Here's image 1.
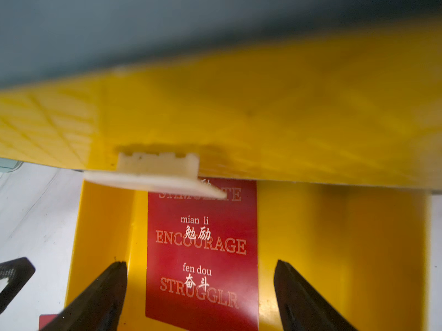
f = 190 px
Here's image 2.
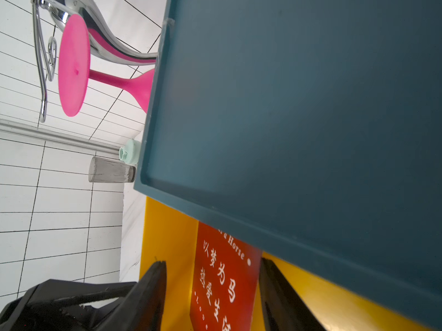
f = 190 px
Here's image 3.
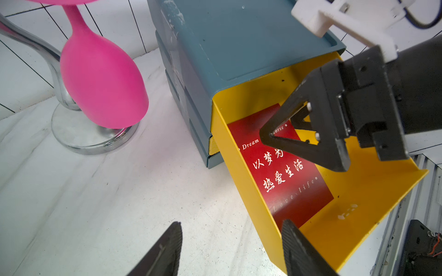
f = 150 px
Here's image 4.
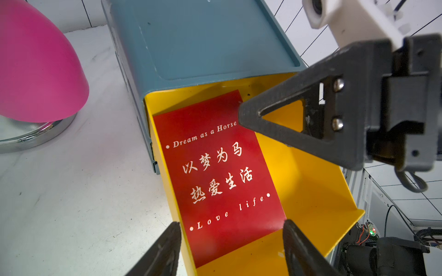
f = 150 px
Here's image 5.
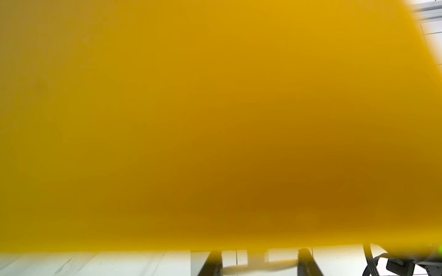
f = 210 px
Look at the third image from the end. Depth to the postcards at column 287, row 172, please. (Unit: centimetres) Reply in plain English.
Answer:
Looks like 19 centimeters.
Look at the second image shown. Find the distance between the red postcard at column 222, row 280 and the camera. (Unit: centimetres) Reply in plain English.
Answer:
14 centimeters.
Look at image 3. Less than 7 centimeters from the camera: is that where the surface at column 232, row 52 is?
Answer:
nope
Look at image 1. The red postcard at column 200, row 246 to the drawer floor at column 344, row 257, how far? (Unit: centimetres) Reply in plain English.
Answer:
roughly 10 centimeters
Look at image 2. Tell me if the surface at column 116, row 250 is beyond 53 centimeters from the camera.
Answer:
yep
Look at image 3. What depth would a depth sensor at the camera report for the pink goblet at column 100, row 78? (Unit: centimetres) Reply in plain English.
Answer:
Looks like 15 centimeters.
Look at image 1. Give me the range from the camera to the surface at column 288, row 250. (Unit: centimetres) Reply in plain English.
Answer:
Estimated at 14 centimeters.
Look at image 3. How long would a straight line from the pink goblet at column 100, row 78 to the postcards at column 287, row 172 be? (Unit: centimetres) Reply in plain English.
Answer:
It comes to 22 centimeters.
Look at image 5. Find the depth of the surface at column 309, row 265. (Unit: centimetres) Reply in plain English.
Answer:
8 centimeters, roughly.
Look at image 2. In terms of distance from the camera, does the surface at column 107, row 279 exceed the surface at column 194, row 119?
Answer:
yep
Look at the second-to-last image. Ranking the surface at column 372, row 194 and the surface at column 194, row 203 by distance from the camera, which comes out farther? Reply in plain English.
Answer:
The surface at column 372, row 194 is the more distant one.
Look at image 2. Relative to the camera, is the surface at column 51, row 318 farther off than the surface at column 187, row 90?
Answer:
yep
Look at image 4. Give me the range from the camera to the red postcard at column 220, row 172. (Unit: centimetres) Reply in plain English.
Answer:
Looks like 15 centimeters.
